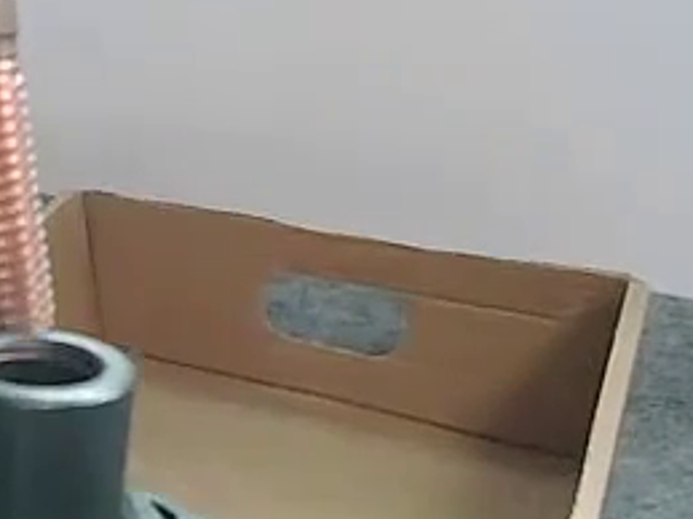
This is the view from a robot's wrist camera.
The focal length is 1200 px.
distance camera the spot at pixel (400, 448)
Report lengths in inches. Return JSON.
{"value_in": 15.1}

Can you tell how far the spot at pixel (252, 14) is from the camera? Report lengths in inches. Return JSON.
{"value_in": 18.5}

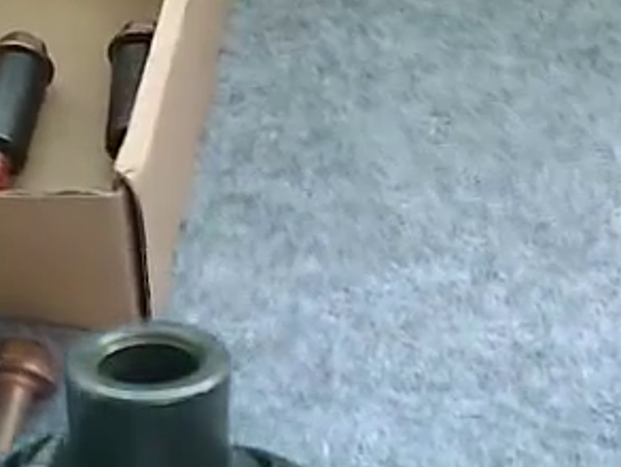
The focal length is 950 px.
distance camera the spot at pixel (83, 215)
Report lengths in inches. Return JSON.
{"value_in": 8.3}

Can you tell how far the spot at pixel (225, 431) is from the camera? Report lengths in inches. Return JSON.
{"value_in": 4.2}

